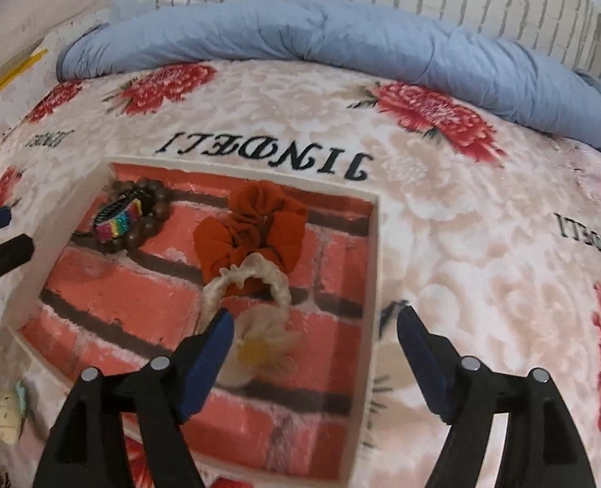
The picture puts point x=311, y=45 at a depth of 46.3 cm.
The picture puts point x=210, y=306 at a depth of 16.5 cm.
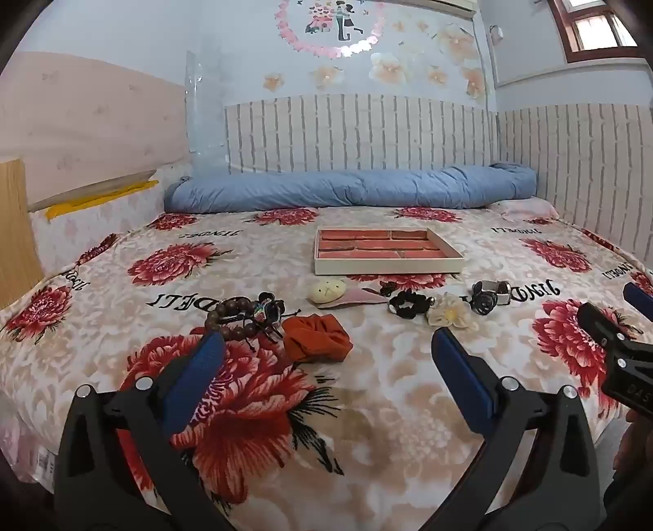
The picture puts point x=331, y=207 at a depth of 111.4 cm.
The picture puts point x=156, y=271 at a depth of 53.4 cm.
